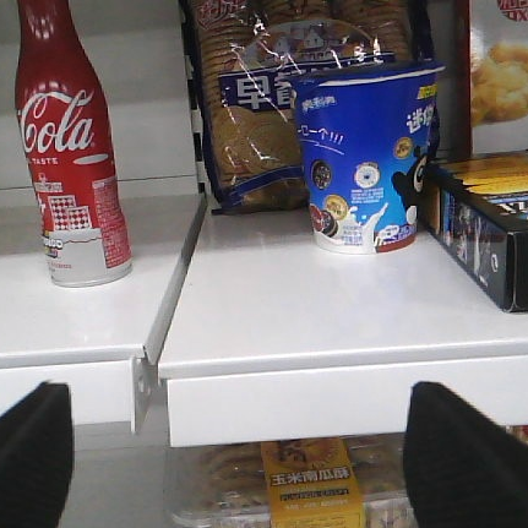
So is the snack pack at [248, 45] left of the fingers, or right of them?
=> Right.
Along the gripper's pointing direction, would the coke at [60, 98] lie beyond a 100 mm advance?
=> Yep.
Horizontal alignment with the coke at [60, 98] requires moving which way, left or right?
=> Left.
